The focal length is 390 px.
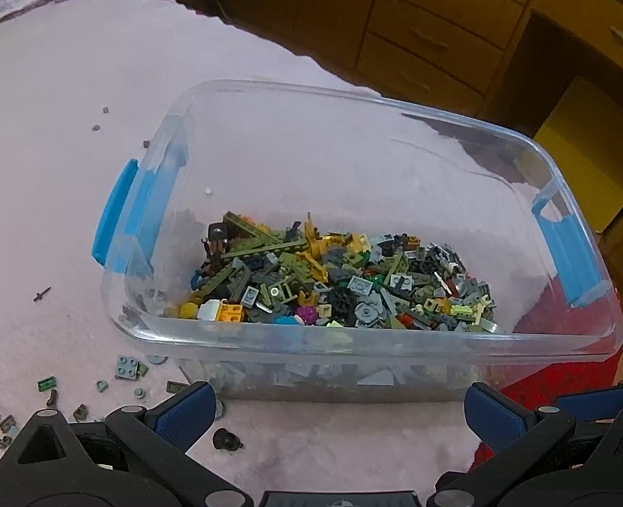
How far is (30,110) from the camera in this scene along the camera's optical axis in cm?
44.3

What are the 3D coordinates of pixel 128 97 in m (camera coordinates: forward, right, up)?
(0.467, -0.254, 0.219)

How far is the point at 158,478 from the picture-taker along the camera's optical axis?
0.06 metres

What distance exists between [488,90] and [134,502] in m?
1.29

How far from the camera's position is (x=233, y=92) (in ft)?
0.79

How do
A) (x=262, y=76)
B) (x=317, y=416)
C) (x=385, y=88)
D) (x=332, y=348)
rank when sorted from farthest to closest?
(x=385, y=88)
(x=262, y=76)
(x=317, y=416)
(x=332, y=348)

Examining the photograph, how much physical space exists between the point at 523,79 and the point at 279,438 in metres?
1.34

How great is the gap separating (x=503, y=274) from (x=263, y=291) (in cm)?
21.5

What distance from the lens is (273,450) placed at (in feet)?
0.74

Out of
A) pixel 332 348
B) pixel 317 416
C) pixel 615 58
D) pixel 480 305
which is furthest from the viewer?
pixel 615 58

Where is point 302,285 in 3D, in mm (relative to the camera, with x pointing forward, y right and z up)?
(276, -6, -22)

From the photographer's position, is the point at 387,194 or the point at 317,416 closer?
the point at 317,416

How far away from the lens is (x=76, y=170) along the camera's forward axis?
0.37m

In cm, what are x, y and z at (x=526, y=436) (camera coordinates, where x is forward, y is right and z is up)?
(7.3, 4.9, -4.2)

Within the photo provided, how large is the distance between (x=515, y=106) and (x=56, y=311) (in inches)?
58.50

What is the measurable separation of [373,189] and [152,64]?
0.45 meters

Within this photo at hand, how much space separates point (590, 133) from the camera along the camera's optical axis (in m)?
1.10

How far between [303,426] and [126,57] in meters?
0.64

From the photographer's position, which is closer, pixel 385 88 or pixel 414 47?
pixel 414 47

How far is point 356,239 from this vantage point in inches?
13.40

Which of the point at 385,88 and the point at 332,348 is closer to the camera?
the point at 332,348

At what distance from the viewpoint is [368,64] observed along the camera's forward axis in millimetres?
1353

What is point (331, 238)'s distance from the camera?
0.33m
